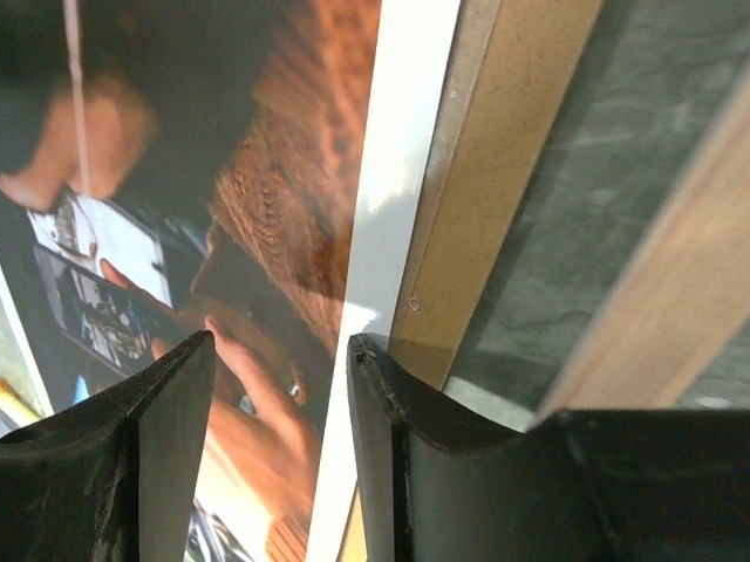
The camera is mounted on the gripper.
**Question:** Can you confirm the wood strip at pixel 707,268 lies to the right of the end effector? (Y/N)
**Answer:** Y

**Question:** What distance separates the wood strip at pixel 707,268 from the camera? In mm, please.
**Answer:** about 91 millimeters

